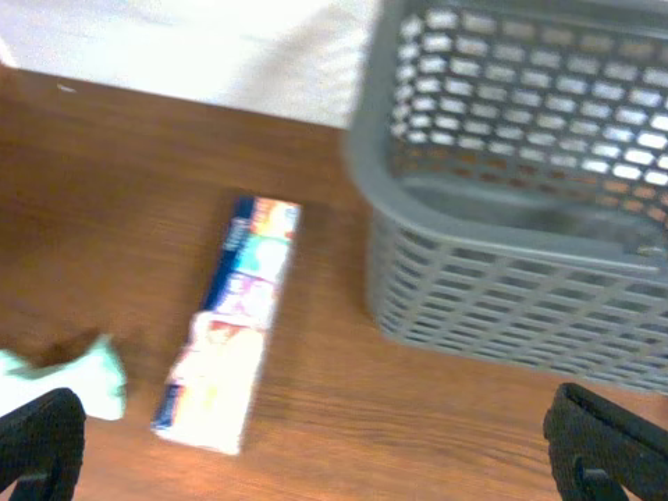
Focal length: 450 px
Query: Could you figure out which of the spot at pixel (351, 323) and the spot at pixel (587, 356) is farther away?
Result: Farther: the spot at pixel (351, 323)
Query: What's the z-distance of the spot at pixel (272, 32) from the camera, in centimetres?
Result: It's about 57.4 cm away.
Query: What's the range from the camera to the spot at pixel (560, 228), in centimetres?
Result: Around 56.2 cm.
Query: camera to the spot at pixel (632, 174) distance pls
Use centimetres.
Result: It's 54.6 cm away.
